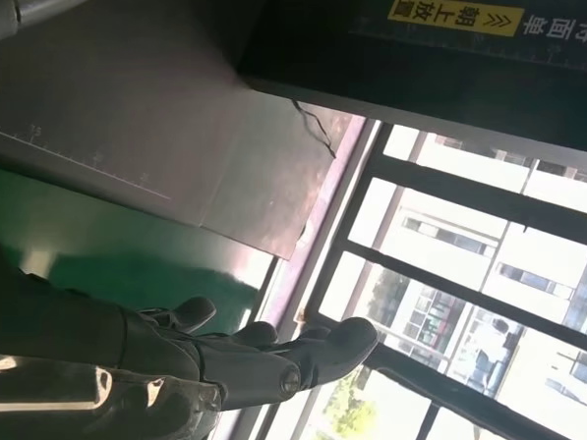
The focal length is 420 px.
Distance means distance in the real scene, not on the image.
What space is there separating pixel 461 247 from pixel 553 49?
279.3cm

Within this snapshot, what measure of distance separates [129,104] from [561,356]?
9.863ft

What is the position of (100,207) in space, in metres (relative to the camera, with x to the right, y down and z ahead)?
(-0.159, -0.010, 0.336)

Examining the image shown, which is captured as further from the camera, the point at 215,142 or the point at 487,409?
the point at 487,409

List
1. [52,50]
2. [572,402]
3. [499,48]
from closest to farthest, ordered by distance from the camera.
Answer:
[52,50] → [499,48] → [572,402]

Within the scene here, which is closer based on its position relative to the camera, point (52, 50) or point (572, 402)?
point (52, 50)

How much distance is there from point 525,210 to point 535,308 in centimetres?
63.0

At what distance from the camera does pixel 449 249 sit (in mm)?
2922

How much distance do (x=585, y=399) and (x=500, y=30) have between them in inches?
113.70

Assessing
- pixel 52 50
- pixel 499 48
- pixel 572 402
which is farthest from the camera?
pixel 572 402

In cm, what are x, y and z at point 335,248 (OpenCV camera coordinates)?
(28.2, 20.0, 294.5)

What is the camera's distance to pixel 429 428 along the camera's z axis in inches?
102.40

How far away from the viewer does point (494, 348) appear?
271.1 cm

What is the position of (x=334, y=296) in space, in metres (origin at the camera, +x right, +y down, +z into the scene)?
(0.272, 0.517, 2.894)

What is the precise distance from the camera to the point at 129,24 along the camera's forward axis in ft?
0.874

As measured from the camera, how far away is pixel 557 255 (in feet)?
9.090

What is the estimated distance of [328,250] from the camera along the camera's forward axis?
2.952 metres

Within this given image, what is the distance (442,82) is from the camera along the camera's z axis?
314 millimetres

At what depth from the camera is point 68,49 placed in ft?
0.774

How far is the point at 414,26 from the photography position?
1.077 ft

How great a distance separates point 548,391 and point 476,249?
0.910 m

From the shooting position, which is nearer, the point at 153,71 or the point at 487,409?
the point at 153,71

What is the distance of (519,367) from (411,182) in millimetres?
1346
